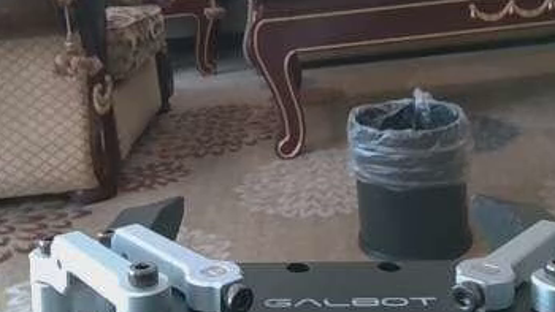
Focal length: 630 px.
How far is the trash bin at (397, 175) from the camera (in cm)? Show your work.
Actual span ≈ 20.4 cm
Edges: (355, 177), (466, 174)
Span in pixels = √((466 - 355)² + (177 - 174)²) = 111 px
Distance = focal length · actual span / span in pixels = 630 · 20.4 / 111 = 115.8 cm
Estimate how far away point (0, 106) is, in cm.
155.5
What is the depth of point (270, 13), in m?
1.728
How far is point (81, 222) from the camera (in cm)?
151.4
